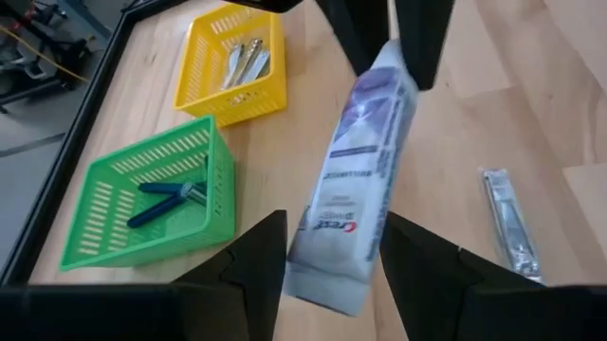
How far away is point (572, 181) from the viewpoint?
0.667ft

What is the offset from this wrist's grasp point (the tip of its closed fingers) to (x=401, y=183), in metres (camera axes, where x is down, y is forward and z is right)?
(-0.011, 0.136, 0.066)

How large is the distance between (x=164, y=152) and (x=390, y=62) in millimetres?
258

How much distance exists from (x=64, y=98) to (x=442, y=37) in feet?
10.406

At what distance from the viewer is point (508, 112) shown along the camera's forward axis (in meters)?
0.241

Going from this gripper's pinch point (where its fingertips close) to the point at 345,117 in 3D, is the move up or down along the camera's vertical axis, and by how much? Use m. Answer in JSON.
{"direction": "up", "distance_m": 0.039}

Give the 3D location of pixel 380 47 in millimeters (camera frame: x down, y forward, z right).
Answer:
(-55, 133, 33)

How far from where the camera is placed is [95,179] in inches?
12.13

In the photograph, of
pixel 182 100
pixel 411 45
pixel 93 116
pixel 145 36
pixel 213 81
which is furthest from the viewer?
pixel 145 36

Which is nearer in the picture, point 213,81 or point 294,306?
point 294,306

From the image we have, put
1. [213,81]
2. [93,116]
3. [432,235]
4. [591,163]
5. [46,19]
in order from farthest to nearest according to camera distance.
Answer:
1. [46,19]
2. [93,116]
3. [213,81]
4. [591,163]
5. [432,235]

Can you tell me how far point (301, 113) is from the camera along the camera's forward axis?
1.044 ft

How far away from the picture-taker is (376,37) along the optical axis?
0.133m

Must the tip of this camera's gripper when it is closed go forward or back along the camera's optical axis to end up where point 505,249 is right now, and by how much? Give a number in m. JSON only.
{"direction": "forward", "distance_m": 0.087}

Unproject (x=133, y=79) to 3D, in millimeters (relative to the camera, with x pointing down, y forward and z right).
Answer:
(-149, 479, -272)

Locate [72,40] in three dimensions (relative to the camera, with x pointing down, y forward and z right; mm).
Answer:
(-1123, 2557, -1966)

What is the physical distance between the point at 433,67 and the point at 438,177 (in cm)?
14.2

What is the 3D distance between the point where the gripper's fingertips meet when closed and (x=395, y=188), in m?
0.148

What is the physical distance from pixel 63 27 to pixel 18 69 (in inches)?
22.70

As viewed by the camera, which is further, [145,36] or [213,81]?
[145,36]

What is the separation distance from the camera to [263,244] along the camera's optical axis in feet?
0.259

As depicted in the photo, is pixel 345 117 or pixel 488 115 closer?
pixel 345 117

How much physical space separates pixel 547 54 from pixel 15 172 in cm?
299.7

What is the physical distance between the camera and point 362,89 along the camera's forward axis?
11.3 cm

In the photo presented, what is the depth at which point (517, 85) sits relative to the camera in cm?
24.8

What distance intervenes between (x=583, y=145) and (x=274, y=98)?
0.823 ft

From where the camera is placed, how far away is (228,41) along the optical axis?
0.396 m
